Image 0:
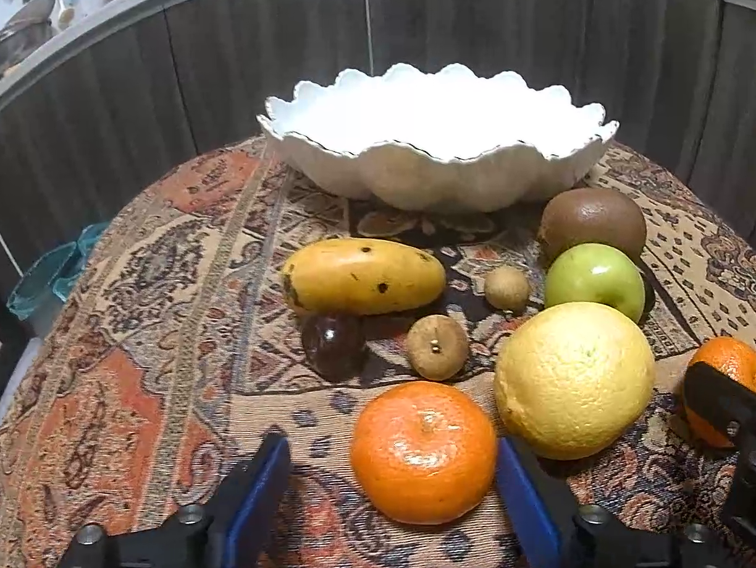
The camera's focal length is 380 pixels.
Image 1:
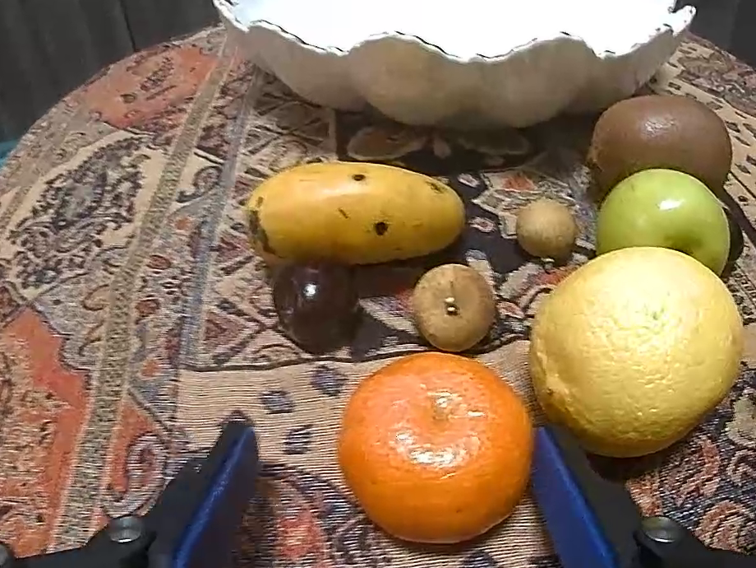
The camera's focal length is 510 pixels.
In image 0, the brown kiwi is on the right.
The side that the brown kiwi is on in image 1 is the right.
